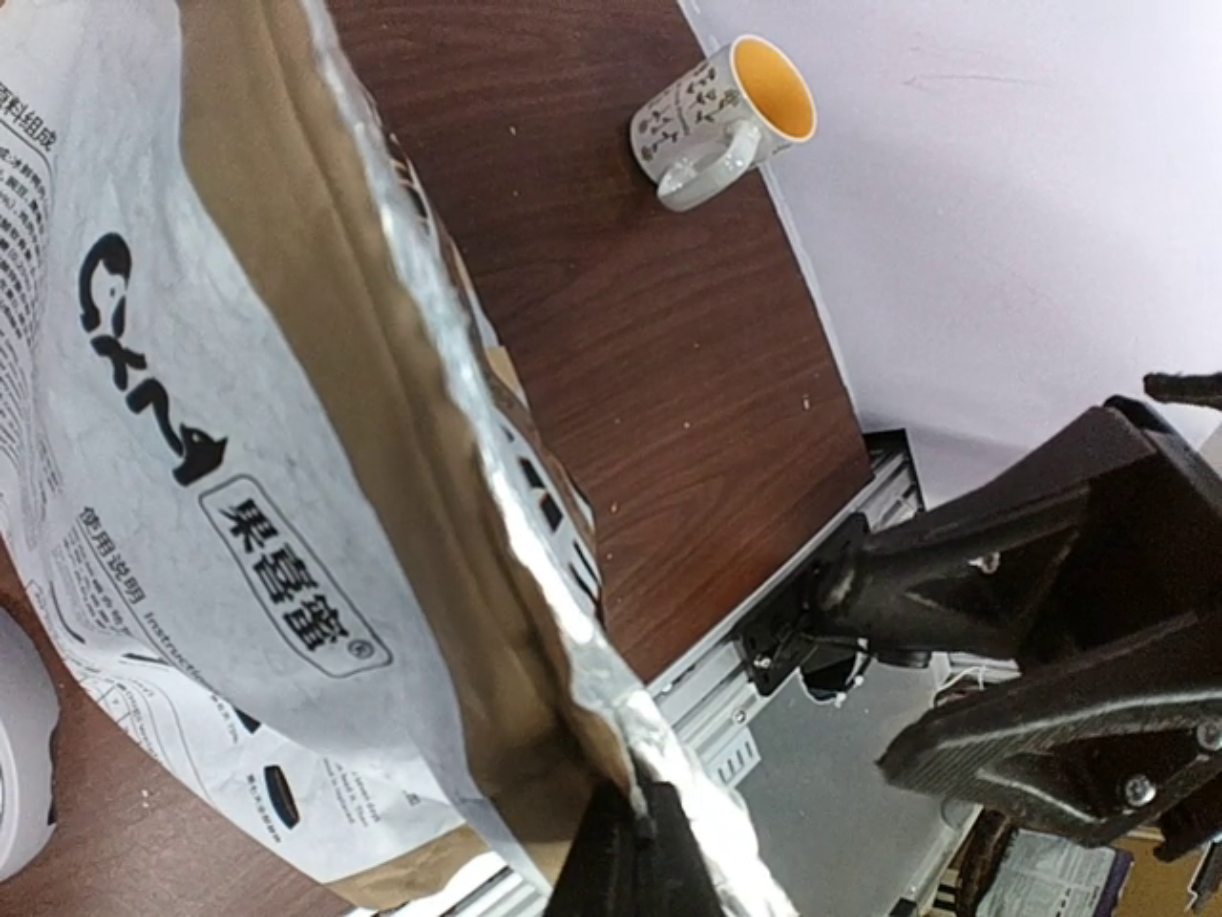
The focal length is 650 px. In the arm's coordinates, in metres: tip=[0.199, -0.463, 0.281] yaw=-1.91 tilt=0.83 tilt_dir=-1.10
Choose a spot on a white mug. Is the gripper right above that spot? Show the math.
White mug: pixel (739, 109)
Going straight down, the gripper lands at: (326, 635)
Error right in the picture ≈ 0.193 m
Error up in the picture ≈ 0.328 m
Picture right, in the arm's axes = (cos(yaw), sin(yaw)) = (cos(-1.91), sin(-1.91)) = (-0.333, -0.943)
Picture up, in the arm's axes = (-sin(yaw), cos(yaw)) = (0.943, -0.333)
Move = error right * picture right + error up * picture up = 0.193 * (-0.333, -0.943) + 0.328 * (0.943, -0.333) = (0.245, -0.291) m
Target = tip + move = (0.199, -0.463) + (0.245, -0.291) = (0.444, -0.754) m
Distance to move = sqrt(0.245^2 + (-0.291)^2) = 0.380 m
Lined up (within 0.02 m)? 0.380 >= 0.02, so no
